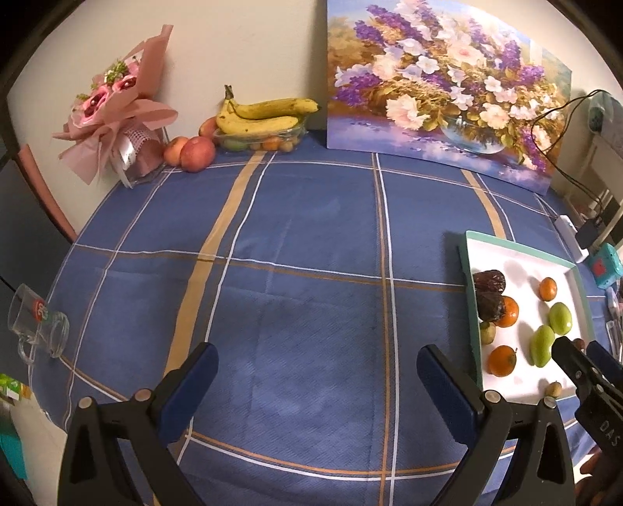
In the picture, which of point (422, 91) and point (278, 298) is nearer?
point (278, 298)

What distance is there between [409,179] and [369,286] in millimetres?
227

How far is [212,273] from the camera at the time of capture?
0.272 metres

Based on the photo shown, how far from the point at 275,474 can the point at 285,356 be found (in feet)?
0.387

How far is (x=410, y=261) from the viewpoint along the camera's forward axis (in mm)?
277

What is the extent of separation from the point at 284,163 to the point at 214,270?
9.27 inches

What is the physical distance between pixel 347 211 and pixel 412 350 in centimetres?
20.0

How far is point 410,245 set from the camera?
28.9 centimetres

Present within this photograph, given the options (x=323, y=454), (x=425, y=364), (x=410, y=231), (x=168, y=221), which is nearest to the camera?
(x=425, y=364)

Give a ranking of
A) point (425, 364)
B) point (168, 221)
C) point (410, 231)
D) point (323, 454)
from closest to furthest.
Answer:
1. point (425, 364)
2. point (323, 454)
3. point (410, 231)
4. point (168, 221)

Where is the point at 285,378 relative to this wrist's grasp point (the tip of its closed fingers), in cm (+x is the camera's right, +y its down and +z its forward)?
(-2.8, 6.4, 7.8)

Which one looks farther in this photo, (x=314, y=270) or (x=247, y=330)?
(x=314, y=270)

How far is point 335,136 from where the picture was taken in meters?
0.402

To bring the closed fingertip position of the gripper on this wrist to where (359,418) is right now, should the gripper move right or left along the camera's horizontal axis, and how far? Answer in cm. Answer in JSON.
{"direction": "right", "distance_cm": 4.1}

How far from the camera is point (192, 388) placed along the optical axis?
0.075m

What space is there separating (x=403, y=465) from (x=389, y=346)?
12.3 cm

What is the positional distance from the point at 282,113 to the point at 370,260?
33.5 cm

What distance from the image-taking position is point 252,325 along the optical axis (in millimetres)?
237

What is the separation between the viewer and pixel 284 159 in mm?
402

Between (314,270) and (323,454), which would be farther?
(314,270)

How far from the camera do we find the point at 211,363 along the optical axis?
0.306 ft

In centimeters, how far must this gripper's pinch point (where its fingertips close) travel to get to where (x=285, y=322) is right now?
11.3

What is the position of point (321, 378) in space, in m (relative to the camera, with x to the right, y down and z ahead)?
(0.006, 0.098, 0.208)

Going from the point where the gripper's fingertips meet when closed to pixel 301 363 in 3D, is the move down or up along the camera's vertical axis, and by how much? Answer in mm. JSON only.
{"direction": "down", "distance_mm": 51}

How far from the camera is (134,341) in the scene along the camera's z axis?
0.728 ft

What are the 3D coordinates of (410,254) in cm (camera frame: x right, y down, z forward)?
(12.0, -2.4, 28.3)

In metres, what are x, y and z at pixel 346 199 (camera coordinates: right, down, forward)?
(0.045, -0.108, 0.334)
